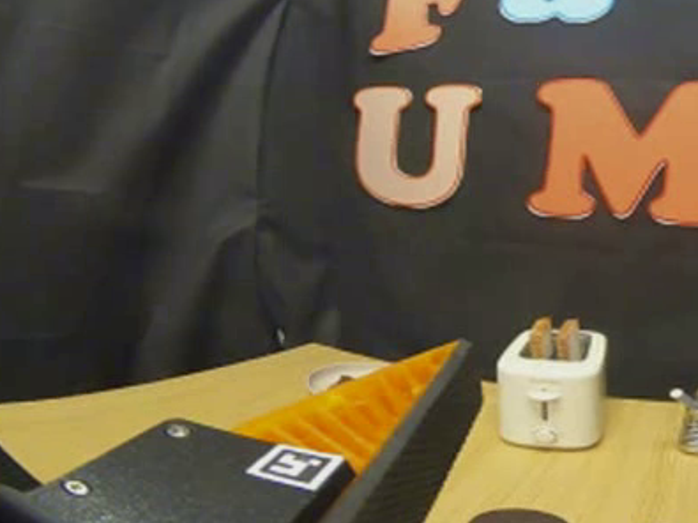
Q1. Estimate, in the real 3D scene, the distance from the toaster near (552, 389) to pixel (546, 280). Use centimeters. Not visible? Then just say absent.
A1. about 39.2 cm

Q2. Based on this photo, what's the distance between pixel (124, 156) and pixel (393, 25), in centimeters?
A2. about 67.1 cm

